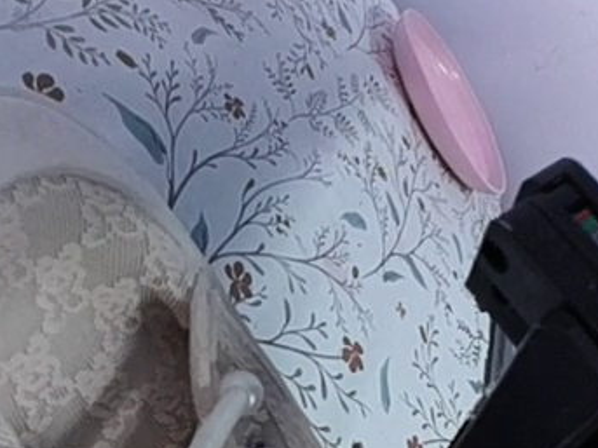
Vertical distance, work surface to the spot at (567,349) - 111 mm.
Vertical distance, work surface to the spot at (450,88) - 15 mm.
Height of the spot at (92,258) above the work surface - 45 mm.
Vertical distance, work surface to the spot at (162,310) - 43 mm.
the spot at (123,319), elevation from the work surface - 40 mm.
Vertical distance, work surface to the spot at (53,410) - 35 mm.
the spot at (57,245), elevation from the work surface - 46 mm.
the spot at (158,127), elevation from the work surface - 0 mm.
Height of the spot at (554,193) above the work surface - 117 mm.
